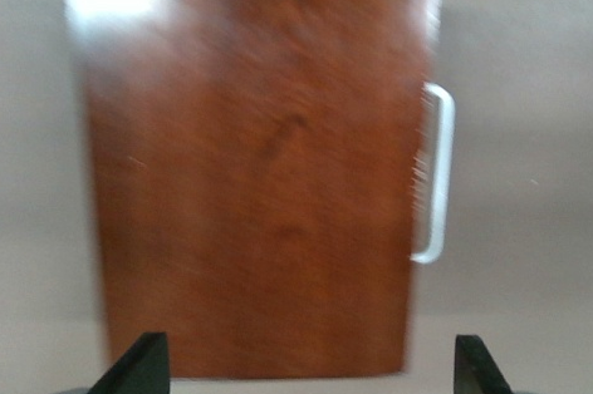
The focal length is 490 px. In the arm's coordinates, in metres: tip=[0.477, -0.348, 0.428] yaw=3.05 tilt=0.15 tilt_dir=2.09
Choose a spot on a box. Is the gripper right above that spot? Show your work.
Box: at (256, 158)
Where the gripper would land: (304, 199)
Gap right in the picture ≈ -0.034 m
Gap up in the picture ≈ 0.033 m
Picture right, in the arm's axes = (cos(yaw), sin(yaw)) = (cos(3.05), sin(3.05)) = (-0.996, 0.091)
Picture up, in the arm's axes = (-sin(yaw), cos(yaw)) = (-0.091, -0.996)
Move = gap right × picture right + gap up × picture up = -0.034 × (-0.996, 0.091) + 0.033 × (-0.091, -0.996) = (0.031, -0.036) m
New position = tip + move = (0.477, -0.348) + (0.031, -0.036) = (0.508, -0.384) m
Length of the move = √(0.031² + (-0.036)²) = 0.048 m
Lined up (within 0.02 m)? 0.048 ≥ 0.02, so no
